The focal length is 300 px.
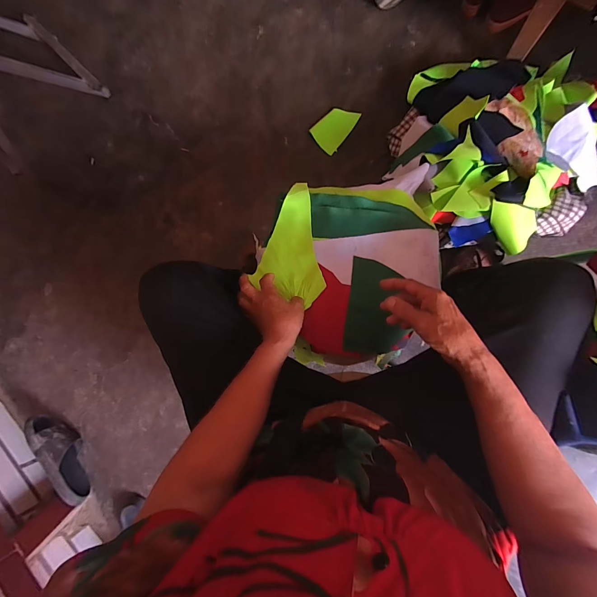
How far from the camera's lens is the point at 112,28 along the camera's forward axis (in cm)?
104.3

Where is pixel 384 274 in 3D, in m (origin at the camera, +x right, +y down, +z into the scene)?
(0.150, -0.041, 0.528)

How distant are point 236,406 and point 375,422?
165mm

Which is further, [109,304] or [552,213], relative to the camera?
[109,304]

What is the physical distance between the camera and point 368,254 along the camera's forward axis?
21.11 inches

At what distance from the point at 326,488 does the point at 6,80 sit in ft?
5.478

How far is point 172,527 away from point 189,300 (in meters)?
0.268

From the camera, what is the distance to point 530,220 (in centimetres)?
71.5

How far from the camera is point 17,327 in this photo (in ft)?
3.305

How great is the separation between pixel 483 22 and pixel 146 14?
1079 mm

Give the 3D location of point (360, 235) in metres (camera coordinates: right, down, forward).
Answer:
(0.110, -0.112, 0.538)

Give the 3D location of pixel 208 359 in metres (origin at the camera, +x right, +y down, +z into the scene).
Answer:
(-0.136, 0.092, 0.457)

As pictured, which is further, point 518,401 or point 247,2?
point 247,2

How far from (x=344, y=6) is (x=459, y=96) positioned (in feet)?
1.710

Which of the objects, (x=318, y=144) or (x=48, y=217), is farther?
(x=48, y=217)

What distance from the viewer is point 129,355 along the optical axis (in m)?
0.948

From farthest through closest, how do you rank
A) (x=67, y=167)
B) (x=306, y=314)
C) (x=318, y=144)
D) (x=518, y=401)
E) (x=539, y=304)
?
(x=67, y=167) > (x=318, y=144) > (x=306, y=314) > (x=539, y=304) > (x=518, y=401)

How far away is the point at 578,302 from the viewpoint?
34.6 cm

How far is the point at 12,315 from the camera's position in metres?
1.010

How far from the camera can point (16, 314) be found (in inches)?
39.69

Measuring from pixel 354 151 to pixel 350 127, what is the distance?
7.2 cm

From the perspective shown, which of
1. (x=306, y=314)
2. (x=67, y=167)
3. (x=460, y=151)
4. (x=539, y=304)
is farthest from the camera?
(x=67, y=167)

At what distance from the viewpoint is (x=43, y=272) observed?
3.352ft
